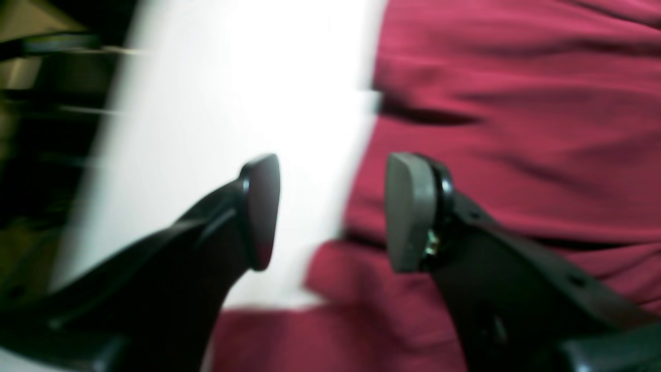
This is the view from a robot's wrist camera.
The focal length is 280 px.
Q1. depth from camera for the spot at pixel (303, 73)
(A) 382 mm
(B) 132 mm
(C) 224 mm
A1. C

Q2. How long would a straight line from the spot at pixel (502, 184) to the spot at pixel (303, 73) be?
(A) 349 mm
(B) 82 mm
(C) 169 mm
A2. C

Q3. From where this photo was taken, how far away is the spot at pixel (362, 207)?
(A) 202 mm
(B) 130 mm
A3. A

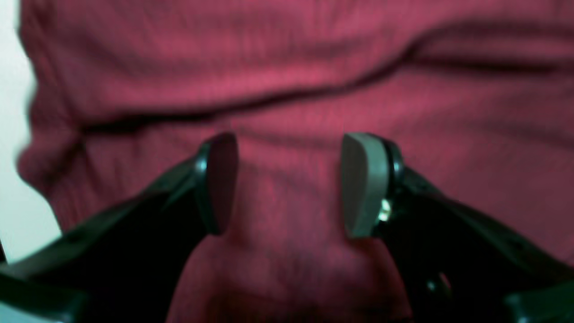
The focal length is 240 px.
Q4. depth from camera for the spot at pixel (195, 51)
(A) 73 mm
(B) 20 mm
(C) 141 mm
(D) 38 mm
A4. C

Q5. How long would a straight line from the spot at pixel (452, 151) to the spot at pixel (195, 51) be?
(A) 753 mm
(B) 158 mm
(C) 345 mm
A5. B

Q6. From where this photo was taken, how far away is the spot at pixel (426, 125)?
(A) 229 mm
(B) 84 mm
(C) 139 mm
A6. C

